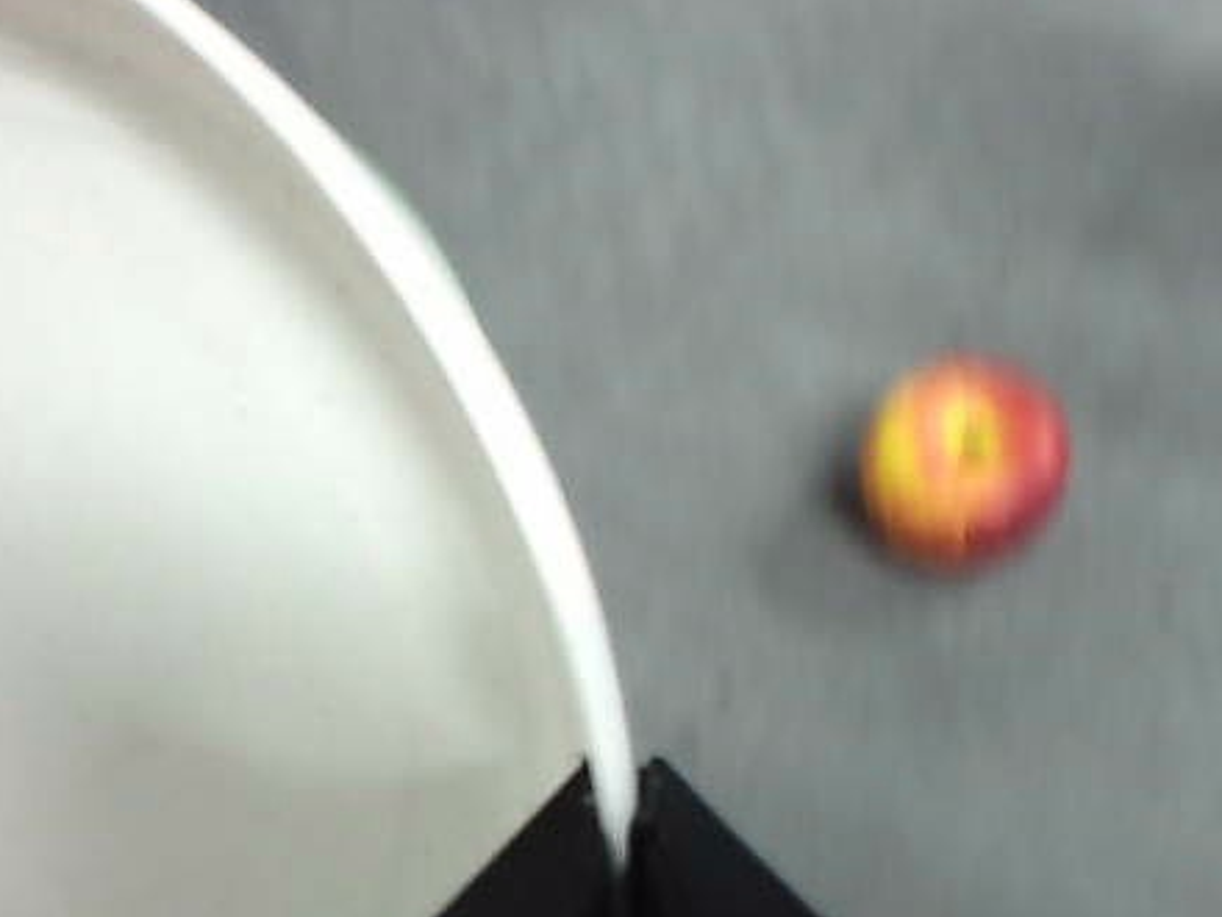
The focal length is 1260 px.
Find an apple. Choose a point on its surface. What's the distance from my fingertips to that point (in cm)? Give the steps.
Where the fingertips would meet: at (622, 801), depth ≈ 13.3 cm
Apple: at (970, 445), depth ≈ 44.1 cm
Ahead = object depth − fingertip depth = 44.1 − 13.3 = 30.8 cm
Right of the fingertips ≈ 12.2 cm
Down from the fingertips ≈ -6.2 cm
Total distance = √(ahead² + right² + down²) = √(30.8² + 12.2² + (-6.2)²) = 33.7 cm
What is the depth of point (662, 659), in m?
0.476
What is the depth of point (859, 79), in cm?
62.8
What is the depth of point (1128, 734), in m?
0.447
